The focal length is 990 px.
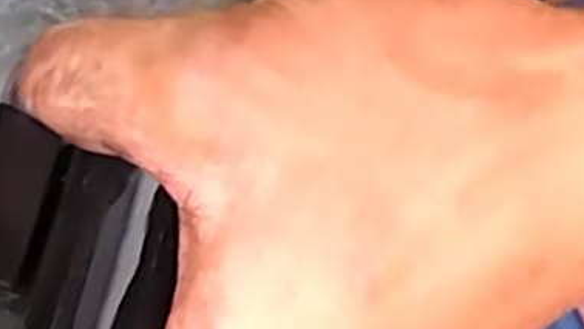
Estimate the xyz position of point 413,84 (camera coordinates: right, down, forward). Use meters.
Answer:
(0.018, -0.012, 0.154)

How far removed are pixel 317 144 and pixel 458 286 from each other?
0.105ft

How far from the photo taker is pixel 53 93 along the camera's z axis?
168 mm

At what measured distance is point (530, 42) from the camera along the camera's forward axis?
0.16 m

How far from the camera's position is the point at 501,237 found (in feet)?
0.52

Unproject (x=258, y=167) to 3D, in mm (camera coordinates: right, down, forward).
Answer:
(-5, 0, 153)

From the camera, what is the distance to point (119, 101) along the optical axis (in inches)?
6.35

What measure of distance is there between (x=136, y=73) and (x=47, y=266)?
3.9cm

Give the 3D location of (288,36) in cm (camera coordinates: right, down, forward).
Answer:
(-0.1, -2.0, 15.3)

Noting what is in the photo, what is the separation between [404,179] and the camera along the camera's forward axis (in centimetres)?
15.4

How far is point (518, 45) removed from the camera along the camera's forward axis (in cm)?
15.8

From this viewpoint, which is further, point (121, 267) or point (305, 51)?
point (121, 267)

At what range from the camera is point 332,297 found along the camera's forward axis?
154mm

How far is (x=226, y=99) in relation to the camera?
150 mm

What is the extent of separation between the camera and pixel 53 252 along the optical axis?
0.564 ft

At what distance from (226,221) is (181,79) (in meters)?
0.02

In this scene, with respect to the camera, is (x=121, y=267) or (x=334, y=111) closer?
(x=334, y=111)

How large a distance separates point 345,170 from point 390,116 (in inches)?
0.42

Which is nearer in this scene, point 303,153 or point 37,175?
point 303,153

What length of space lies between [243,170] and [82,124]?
0.106 ft
